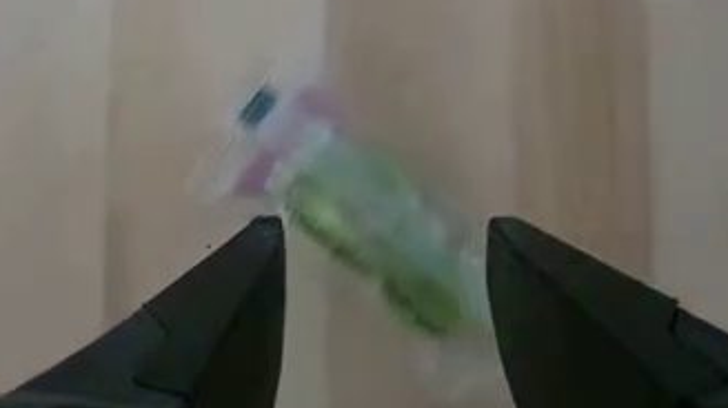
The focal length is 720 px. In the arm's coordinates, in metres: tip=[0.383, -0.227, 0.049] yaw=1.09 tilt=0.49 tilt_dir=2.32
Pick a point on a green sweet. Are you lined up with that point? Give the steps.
Green sweet: pixel (373, 231)
Going straight down, the gripper lands at: (333, 234)
Offset right in the image ≈ 0.009 m
Offset up in the image ≈ 0.000 m
Image right, in the arm's axes = (cos(yaw), sin(yaw)) = (cos(1.09), sin(1.09)) = (0.462, 0.887)
Image up, in the arm's axes = (-sin(yaw), cos(yaw)) = (-0.887, 0.462)
Move = offset right × image right + offset up × image up = 0.009 × (0.462, 0.887) + 0.000 × (-0.887, 0.462) = (0.004, 0.008) m
Target = tip + move = (0.383, -0.227) + (0.004, 0.008) = (0.387, -0.219) m
Distance to move = √(0.004² + 0.008²) = 0.009 m
Lined up (within 0.02 m)? 0.009 < 0.02, so yes
